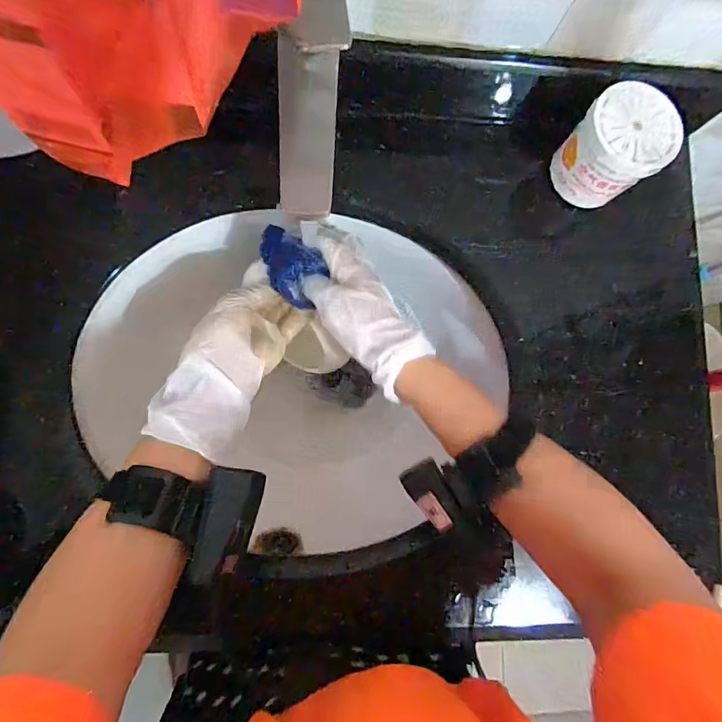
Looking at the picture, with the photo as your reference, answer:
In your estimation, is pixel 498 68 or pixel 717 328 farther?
pixel 717 328

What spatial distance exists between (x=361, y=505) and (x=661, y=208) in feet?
1.443

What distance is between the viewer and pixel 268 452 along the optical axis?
488 mm

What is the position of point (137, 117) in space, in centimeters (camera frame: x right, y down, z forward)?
(-9.3, -10.1, 18.5)

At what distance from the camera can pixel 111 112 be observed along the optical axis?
0.180 meters

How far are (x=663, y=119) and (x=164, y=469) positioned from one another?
1.568ft

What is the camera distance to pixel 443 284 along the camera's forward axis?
489mm

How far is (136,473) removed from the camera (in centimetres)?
28.9

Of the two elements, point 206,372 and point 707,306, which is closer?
point 206,372

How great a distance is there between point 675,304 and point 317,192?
1.240 ft

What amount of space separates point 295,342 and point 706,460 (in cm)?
41.9

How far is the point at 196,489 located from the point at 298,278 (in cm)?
17.6

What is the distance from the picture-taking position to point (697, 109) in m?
0.430

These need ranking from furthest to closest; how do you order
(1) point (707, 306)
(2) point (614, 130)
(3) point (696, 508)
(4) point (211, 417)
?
(1) point (707, 306) > (3) point (696, 508) > (2) point (614, 130) > (4) point (211, 417)

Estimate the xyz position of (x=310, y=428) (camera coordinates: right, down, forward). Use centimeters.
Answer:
(-5.6, 7.6, 49.9)

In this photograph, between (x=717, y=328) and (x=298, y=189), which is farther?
(x=717, y=328)

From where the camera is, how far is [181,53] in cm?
16.5

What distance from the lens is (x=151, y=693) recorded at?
0.543 m

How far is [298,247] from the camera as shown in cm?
35.8

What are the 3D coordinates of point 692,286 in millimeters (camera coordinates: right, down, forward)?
(327, -74, 437)

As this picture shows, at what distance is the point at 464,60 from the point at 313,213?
23.1cm

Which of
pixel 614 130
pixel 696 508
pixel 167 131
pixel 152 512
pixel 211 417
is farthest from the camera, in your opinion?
pixel 696 508

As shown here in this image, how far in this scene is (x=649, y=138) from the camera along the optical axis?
1.199 ft
